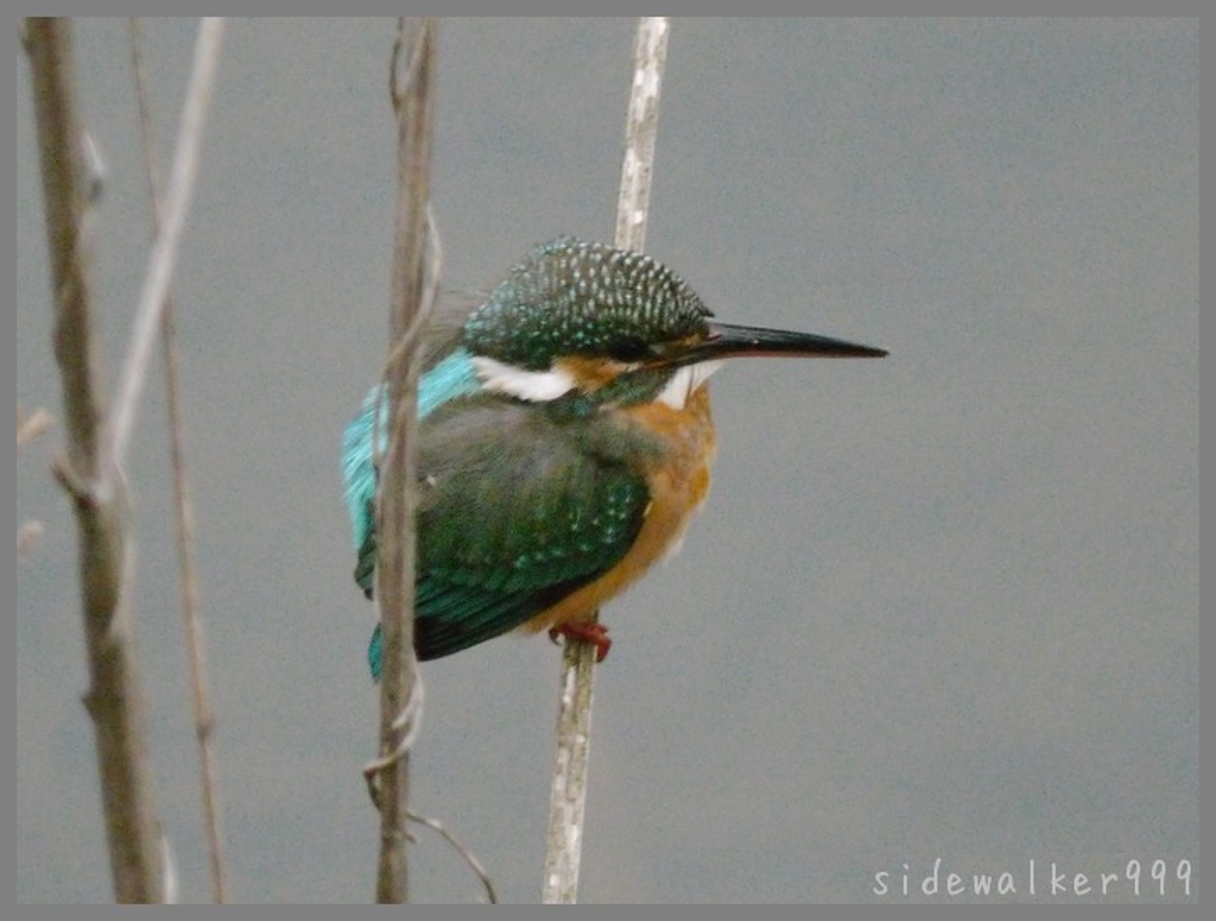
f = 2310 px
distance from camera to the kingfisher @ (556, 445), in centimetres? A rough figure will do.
roughly 42 cm
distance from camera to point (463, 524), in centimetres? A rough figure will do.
roughly 42 cm
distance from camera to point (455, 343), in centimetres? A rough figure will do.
roughly 43 cm
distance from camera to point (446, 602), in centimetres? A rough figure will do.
roughly 42 cm
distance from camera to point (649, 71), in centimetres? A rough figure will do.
roughly 40 cm
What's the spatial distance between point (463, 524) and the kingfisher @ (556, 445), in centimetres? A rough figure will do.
roughly 2 cm
